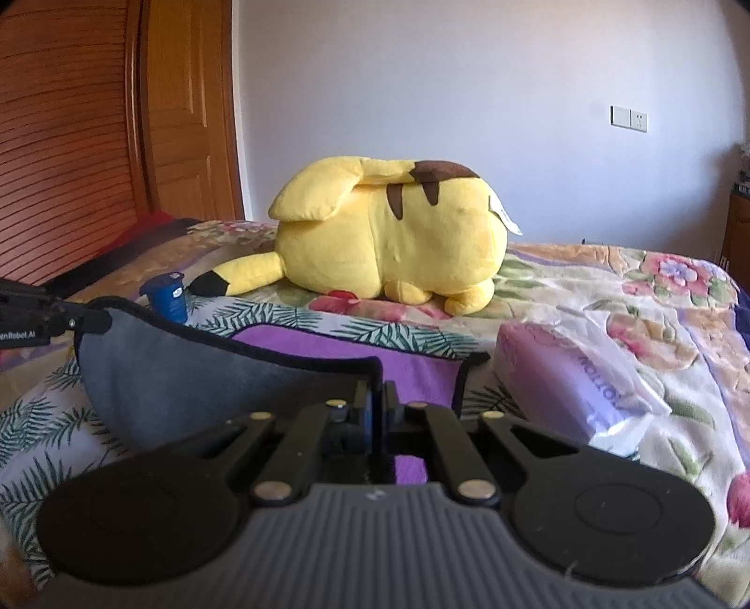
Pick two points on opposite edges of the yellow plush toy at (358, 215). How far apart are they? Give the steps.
Actual size ≈ 20.3 cm
Edge pixels: (352, 293), (363, 157)
Apparent size = √((363 − 352)² + (293 − 157)²) = 136 px
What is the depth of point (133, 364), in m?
0.173
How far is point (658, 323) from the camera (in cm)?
39.5
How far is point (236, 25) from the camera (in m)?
1.262
